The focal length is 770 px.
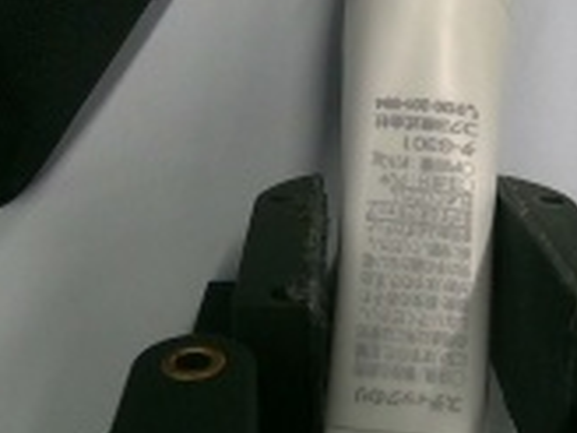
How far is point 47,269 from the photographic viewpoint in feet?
0.391

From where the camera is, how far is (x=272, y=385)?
76 millimetres

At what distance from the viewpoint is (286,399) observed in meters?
0.076

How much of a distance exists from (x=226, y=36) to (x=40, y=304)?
2.05 inches

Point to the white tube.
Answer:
[420,209]

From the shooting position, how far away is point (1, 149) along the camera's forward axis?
10.7cm

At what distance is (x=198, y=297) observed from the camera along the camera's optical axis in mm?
116

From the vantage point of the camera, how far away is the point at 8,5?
0.089 meters

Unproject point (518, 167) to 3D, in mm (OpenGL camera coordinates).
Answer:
(37, 8, -119)

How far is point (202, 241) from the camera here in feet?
0.390

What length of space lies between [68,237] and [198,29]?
4.0cm

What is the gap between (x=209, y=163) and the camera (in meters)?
0.123

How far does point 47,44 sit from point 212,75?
1.31 inches

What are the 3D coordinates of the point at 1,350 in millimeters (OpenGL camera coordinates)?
(-42, -20, -116)
